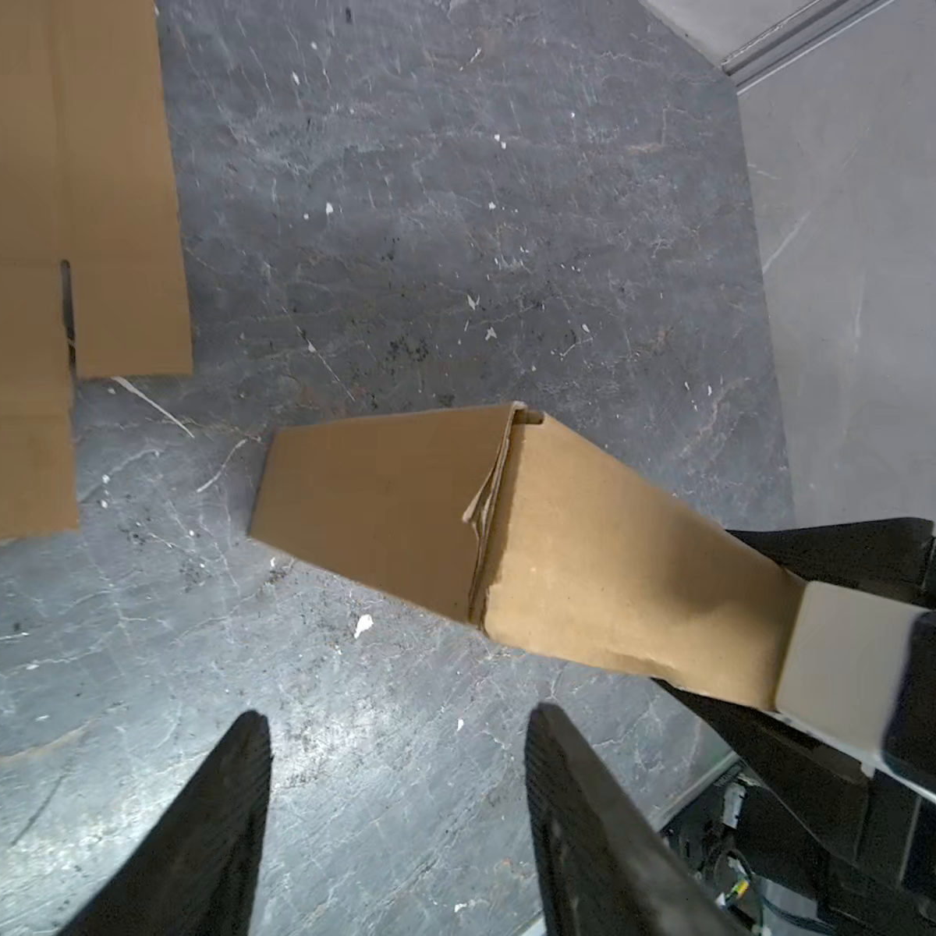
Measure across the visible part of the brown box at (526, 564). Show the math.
True size ≈ 5.0 cm
Edge pixels: (496, 639), (580, 436)
Apparent size = √((580 - 496)² + (639 - 436)²) = 220 px
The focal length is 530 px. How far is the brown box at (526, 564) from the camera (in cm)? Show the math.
Depth = focal length × true size / apparent size = 530 × 5.0 / 220 = 12.0 cm
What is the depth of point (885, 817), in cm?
14.6
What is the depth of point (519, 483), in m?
0.122
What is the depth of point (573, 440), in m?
0.130
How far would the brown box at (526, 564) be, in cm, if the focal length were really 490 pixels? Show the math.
Depth = focal length × true size / apparent size = 490 × 5.0 / 220 = 11.1 cm
